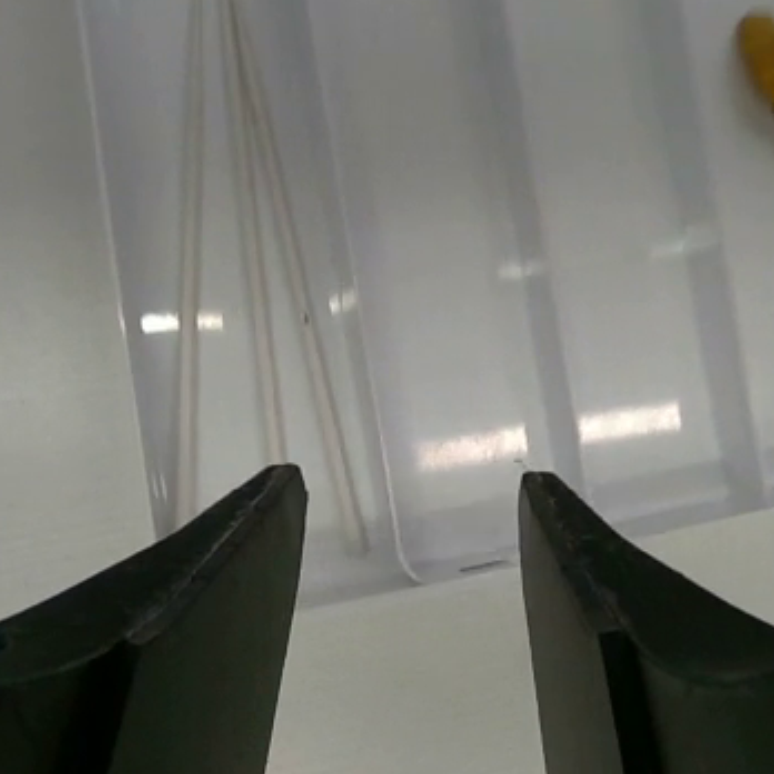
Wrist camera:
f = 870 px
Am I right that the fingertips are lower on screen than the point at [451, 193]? yes
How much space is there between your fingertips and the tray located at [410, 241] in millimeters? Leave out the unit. 228
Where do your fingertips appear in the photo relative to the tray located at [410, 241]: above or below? below
